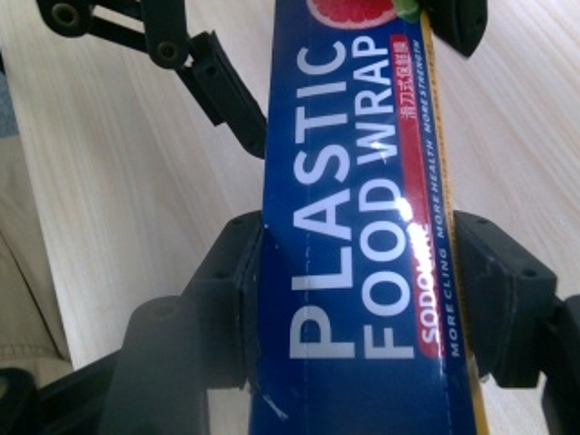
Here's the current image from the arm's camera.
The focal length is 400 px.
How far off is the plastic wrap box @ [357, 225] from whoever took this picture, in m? It's about 0.077 metres away.
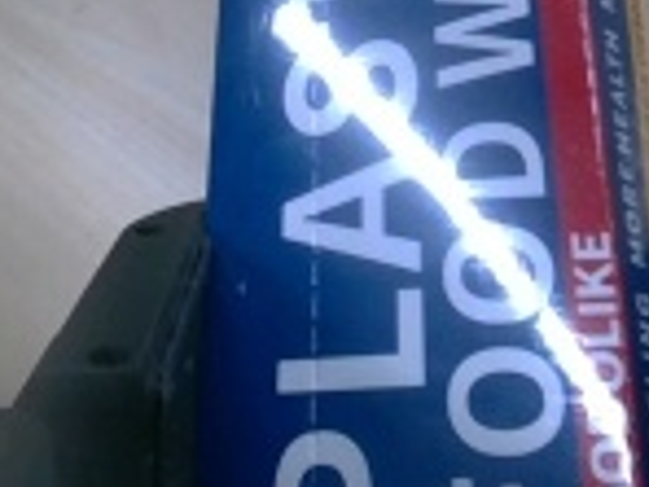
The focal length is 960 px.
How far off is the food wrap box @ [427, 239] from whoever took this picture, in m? It's about 0.077 metres away.
